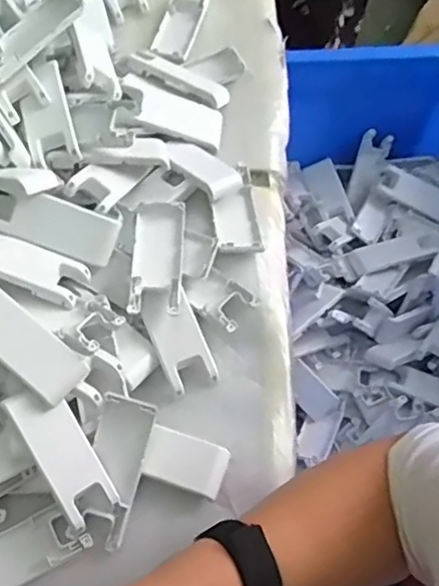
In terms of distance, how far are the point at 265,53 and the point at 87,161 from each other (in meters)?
0.24

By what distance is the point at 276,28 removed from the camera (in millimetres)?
654

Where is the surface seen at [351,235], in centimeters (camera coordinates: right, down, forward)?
(15.7, -6.7, 77.0)

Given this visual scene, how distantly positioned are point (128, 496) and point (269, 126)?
369mm

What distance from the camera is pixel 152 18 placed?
65.0cm

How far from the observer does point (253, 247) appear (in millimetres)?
506

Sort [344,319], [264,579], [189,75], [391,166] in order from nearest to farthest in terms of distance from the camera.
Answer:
[264,579]
[189,75]
[344,319]
[391,166]

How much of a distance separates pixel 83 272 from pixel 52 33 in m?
0.20

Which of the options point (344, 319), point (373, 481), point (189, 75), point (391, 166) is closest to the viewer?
point (373, 481)

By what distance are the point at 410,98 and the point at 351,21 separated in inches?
18.02

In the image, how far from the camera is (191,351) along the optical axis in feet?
1.54

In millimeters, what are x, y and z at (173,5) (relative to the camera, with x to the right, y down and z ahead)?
(-50, -294, 653)

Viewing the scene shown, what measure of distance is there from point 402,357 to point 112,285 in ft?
1.31

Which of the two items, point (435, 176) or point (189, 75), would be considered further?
point (435, 176)

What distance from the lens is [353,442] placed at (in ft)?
2.25

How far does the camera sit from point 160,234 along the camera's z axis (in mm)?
489

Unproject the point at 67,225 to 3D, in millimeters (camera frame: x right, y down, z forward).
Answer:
(-118, -51, 466)

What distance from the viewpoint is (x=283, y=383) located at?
1.564 feet

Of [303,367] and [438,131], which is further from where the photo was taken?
[438,131]

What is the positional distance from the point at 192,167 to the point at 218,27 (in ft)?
0.67

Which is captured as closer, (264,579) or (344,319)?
(264,579)

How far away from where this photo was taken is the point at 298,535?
34.9 cm

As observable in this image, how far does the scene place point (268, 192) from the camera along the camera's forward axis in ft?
1.84
